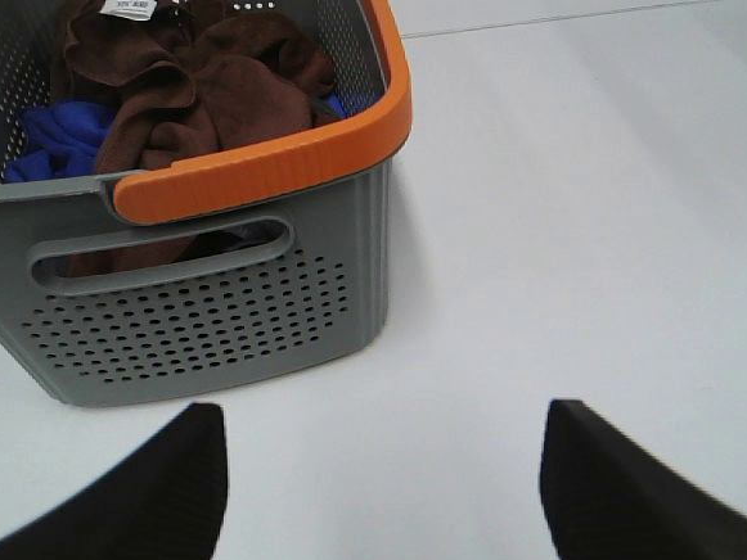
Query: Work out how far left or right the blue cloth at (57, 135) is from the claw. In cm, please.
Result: left: 22.4
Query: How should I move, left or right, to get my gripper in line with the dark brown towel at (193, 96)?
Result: left
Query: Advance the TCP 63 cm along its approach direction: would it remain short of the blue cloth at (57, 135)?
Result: No
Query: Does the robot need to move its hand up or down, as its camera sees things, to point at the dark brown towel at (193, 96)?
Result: up
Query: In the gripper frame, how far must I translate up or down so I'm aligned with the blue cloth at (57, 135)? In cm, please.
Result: up: 0.8
